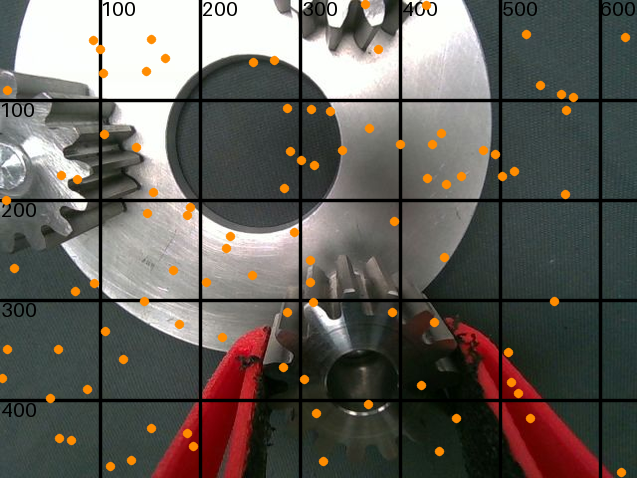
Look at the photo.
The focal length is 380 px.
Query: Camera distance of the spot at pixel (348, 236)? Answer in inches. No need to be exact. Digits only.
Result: 5
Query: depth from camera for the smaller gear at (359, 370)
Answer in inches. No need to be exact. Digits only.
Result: 3
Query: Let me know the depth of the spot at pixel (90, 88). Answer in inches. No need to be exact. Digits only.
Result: 4
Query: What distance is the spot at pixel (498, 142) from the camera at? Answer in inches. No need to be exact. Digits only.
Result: 5
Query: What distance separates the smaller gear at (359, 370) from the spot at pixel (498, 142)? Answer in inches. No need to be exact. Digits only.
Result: 3
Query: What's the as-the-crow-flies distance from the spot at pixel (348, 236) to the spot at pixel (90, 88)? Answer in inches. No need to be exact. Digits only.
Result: 3
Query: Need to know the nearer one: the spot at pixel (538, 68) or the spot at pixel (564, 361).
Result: spot at pixel (538, 68)
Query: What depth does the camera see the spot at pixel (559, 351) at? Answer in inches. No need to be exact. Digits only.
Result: 6
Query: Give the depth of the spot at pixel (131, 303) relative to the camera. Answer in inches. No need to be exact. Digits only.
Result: 5
